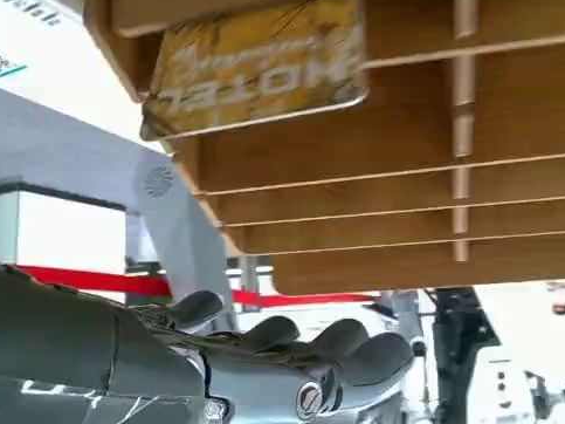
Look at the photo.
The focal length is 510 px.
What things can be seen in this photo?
Robotic hand, wooden slatted object, yellowish card, red strip
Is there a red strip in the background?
Yes, there is
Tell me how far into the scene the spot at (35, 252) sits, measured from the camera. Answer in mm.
3263 mm
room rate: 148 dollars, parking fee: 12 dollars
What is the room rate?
148 dollars
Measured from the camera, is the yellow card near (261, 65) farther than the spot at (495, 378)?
No
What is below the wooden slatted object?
A robotic hand
